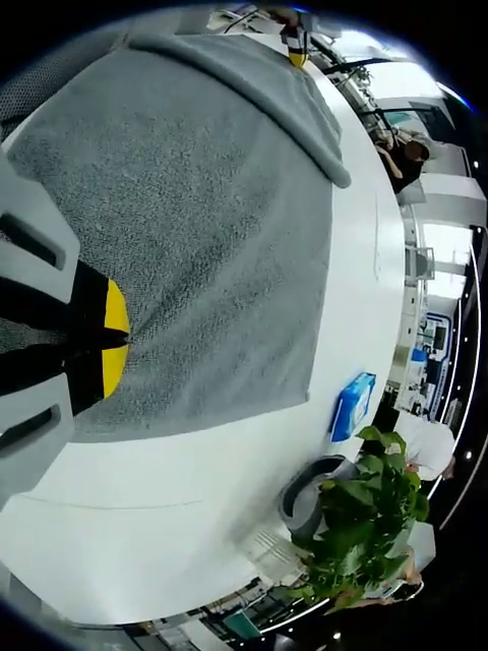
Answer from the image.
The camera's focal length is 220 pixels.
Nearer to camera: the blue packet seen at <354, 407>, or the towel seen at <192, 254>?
towel
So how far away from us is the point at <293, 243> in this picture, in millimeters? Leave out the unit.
196
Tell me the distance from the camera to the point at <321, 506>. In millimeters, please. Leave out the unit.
242
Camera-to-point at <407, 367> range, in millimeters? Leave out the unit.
2063
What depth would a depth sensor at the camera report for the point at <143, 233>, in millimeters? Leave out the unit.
111
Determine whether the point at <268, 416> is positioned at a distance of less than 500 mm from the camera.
Yes
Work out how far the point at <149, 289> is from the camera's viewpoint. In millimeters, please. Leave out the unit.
120
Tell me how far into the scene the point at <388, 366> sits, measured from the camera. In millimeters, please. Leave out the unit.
719
